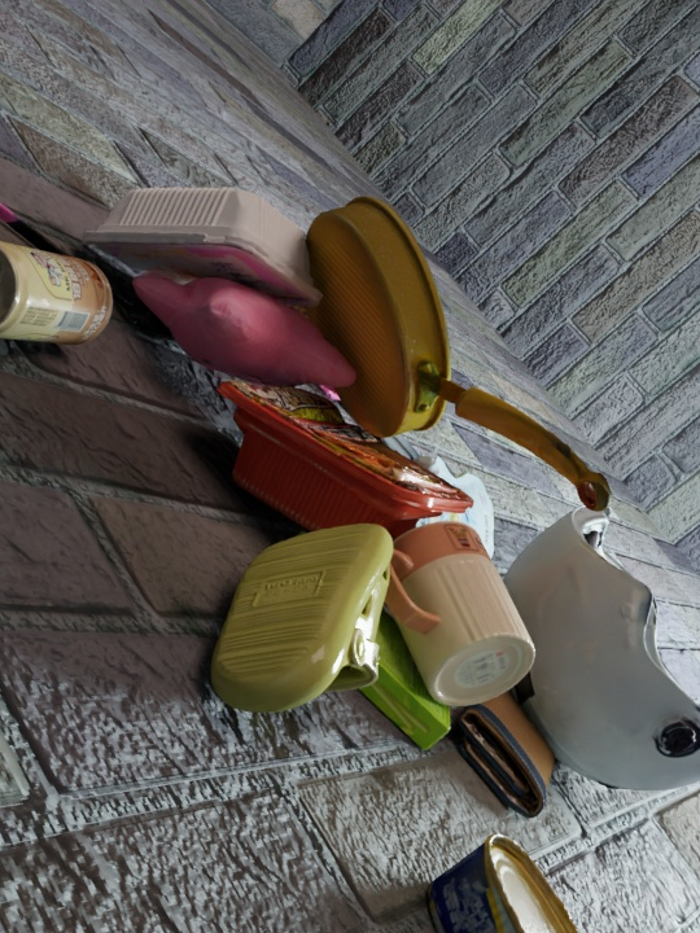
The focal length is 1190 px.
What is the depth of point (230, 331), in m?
0.948
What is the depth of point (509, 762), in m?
0.890
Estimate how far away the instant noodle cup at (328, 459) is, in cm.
90.3
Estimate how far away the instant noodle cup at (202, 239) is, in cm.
98.5
